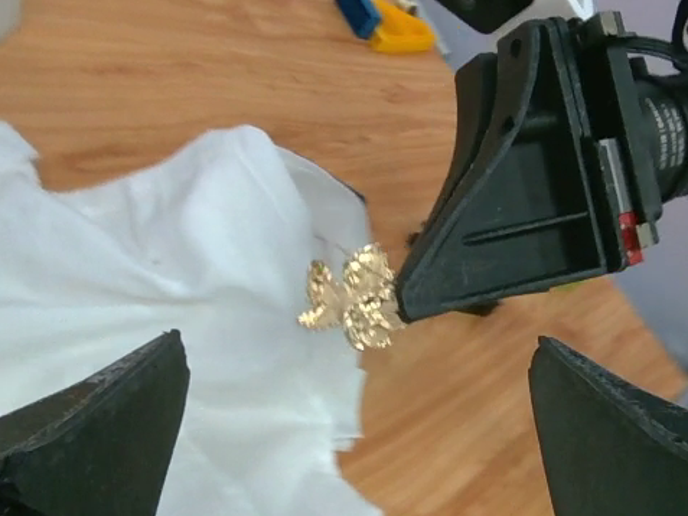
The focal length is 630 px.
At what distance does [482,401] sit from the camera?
18.38 inches

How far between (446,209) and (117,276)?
0.498 feet

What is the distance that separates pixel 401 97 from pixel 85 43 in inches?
13.40

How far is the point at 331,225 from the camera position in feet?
1.232

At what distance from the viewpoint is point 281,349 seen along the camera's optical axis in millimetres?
286

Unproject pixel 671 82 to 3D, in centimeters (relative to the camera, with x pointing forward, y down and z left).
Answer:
(25.9, -7.4, -13.8)

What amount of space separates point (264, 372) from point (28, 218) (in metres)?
0.133

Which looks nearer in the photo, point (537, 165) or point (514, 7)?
point (537, 165)

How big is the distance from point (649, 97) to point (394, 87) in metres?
0.465

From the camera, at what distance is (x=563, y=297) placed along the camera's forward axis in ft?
2.073

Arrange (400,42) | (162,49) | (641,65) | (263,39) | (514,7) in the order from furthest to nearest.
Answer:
1. (400,42)
2. (263,39)
3. (162,49)
4. (514,7)
5. (641,65)

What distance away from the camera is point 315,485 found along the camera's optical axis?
315 mm

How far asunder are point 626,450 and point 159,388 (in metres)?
0.088

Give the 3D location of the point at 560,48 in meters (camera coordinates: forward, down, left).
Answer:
(0.233, -0.079, -0.081)

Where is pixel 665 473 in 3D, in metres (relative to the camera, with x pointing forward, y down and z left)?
(0.081, 0.029, -0.043)

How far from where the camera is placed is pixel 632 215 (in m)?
0.230

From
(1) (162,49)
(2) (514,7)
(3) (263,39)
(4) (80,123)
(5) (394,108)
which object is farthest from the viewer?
(5) (394,108)

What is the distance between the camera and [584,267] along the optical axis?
0.767 ft

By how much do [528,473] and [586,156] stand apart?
11.75 inches

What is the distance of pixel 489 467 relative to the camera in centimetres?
42.9

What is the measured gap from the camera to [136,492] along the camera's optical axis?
0.376 ft

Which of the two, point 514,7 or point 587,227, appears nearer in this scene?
point 587,227

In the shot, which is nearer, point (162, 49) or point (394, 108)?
point (162, 49)
